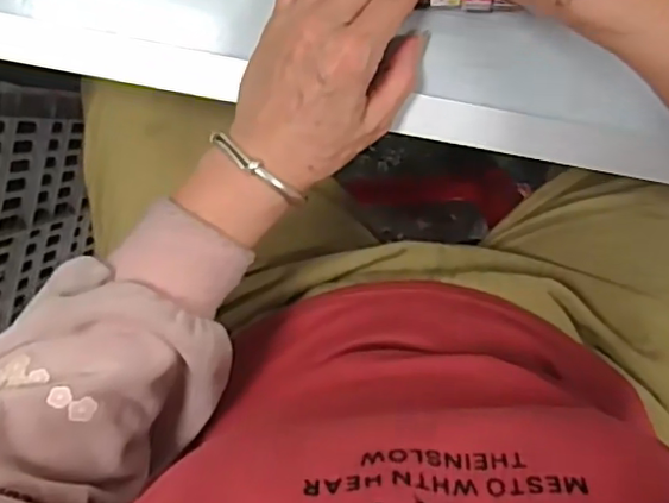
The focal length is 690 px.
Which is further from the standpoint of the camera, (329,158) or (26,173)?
(26,173)

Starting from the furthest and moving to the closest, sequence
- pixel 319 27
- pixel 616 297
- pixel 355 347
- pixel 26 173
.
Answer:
pixel 26 173 > pixel 616 297 > pixel 355 347 > pixel 319 27

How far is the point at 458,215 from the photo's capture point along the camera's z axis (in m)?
1.034

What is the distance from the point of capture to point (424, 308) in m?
0.411

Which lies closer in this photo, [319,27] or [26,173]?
[319,27]

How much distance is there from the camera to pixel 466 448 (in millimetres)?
272

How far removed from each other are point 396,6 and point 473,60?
0.200 feet

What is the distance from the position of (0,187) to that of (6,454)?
43.1cm

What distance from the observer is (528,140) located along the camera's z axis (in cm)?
38.4

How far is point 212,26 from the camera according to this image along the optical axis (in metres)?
0.390

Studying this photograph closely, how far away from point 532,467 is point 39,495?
0.198 m

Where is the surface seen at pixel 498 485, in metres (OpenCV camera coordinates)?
(0.060, 0.082, 0.258)

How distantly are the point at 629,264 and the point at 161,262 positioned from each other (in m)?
0.350

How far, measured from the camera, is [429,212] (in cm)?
103.6

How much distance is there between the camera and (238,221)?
351 millimetres

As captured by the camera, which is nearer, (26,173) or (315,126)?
(315,126)

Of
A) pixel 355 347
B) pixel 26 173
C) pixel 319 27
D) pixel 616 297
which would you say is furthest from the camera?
pixel 26 173

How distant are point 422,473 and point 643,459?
0.083 metres

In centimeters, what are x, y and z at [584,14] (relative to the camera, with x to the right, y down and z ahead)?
(11.3, -10.6, 29.0)

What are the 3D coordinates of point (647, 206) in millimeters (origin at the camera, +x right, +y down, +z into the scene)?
(236, -33, 498)

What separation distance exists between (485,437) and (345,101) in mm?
170

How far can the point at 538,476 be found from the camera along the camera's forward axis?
0.849 ft

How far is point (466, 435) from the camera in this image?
0.279 meters
